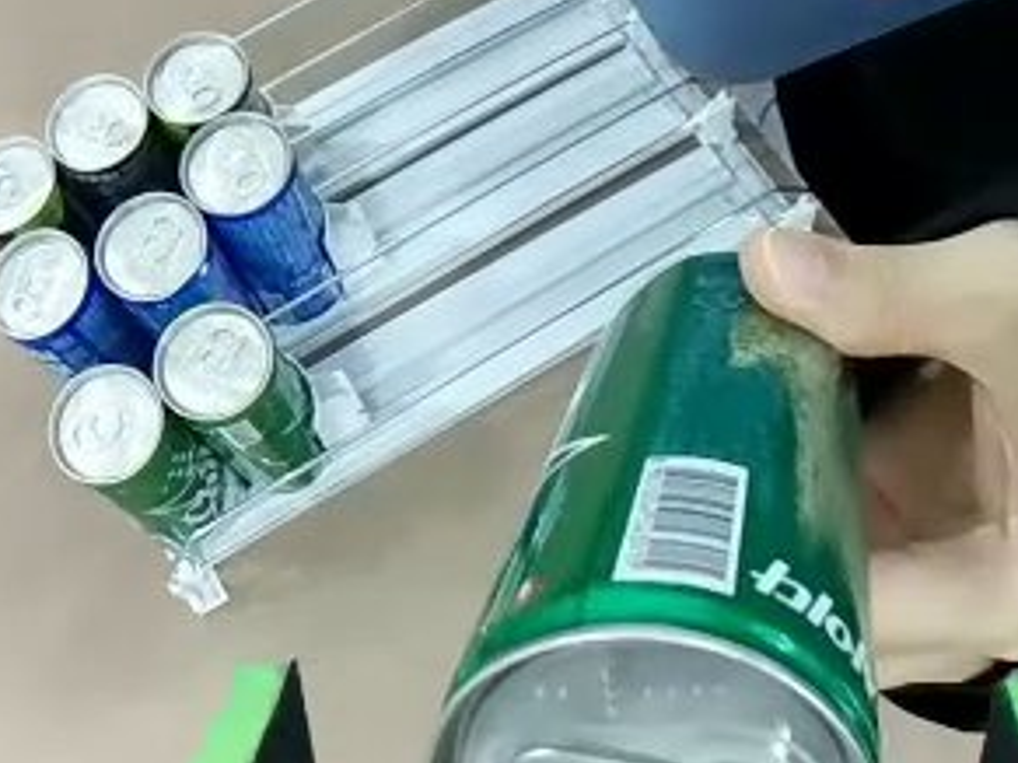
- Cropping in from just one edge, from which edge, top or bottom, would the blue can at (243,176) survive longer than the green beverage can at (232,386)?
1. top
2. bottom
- 2
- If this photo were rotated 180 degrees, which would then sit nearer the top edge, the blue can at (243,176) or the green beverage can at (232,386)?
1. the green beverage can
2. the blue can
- 1
